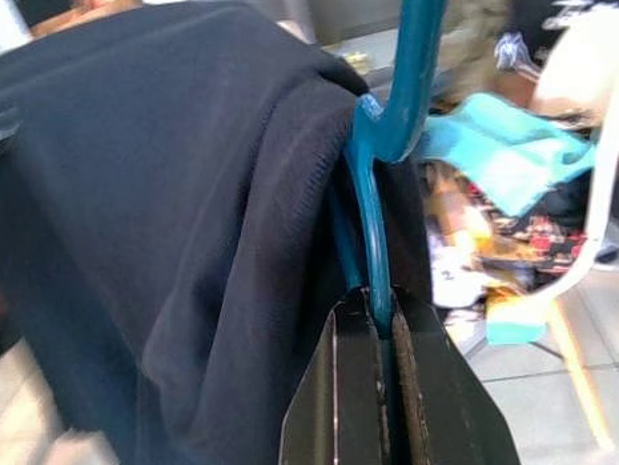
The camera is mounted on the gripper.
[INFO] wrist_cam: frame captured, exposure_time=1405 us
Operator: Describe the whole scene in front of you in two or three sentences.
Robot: A dark gripper at the bottom holds a blue plastic piece, with dark navy fabric draped beside it and filling much of the left side. Behind it on the right is a blurry, cluttered pile of colourful items, including a bright turquoise cloth. A pale tiled floor shows at the lower right, with a white curved object near the right edge.
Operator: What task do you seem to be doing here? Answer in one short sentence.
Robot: I seem to be handling a garment on a hanger, perhaps hanging it up or taking it down.
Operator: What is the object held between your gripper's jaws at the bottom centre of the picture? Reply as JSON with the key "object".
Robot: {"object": "blue clothes hanger"}
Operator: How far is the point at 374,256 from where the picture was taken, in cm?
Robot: 9.5
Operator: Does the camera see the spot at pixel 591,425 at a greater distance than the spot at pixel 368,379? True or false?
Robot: true
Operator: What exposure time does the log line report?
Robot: 1405 us
